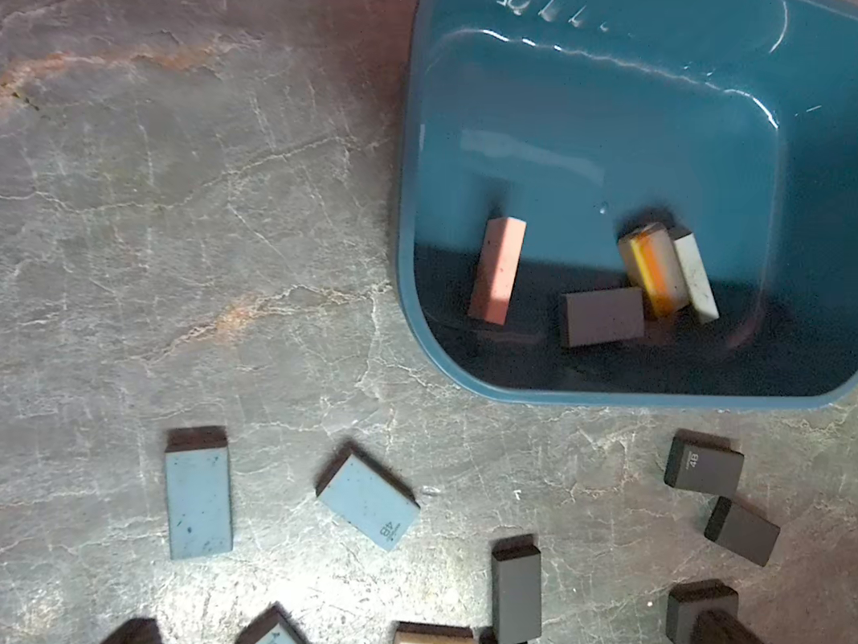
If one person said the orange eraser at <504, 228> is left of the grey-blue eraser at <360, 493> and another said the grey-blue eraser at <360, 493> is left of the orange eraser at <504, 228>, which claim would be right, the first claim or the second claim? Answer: the second claim
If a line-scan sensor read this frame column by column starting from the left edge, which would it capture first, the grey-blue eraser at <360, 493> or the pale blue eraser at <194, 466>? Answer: the pale blue eraser
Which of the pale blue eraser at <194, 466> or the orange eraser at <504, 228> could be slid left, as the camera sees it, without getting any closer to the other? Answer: the pale blue eraser
